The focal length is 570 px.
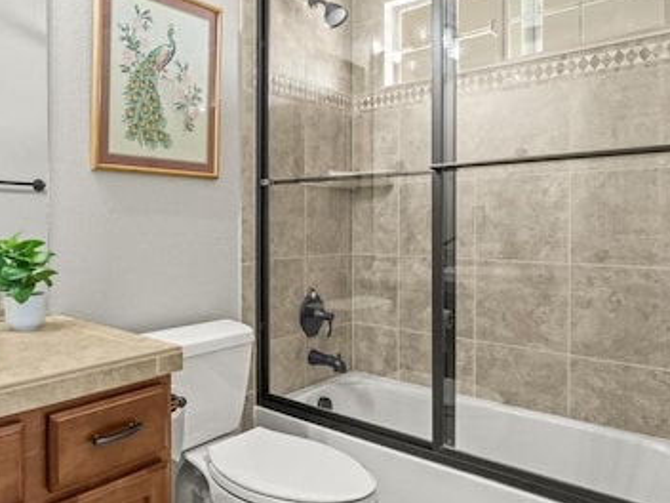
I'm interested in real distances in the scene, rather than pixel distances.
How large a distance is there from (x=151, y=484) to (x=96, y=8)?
4.67ft

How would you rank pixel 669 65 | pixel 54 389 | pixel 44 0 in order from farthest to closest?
pixel 669 65 → pixel 44 0 → pixel 54 389

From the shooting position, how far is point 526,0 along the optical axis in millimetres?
2211

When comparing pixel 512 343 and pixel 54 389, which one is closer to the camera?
pixel 54 389

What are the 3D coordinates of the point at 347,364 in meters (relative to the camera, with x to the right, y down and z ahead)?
(0.03, 0.48, 2.48)

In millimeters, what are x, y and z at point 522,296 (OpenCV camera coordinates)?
(692, 166, 2364)

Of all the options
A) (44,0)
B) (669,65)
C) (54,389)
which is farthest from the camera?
(669,65)

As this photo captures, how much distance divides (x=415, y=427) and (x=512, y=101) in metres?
1.23

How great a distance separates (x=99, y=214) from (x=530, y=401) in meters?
1.72

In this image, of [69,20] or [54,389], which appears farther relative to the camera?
[69,20]

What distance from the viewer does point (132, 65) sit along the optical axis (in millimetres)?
1809

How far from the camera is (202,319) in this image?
84.3 inches

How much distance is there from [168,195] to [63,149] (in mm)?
442

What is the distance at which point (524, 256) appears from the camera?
7.68 feet

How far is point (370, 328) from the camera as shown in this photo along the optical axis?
8.16 ft

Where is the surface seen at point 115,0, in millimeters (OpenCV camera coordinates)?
(-721, -824, 1735)

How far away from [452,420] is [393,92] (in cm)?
126

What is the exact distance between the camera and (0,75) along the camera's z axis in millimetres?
1408

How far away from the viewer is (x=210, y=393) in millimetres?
1839

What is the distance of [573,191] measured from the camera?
219 centimetres

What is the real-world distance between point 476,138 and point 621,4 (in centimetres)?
65

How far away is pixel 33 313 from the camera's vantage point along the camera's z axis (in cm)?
126

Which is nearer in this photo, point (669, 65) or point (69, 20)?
point (69, 20)
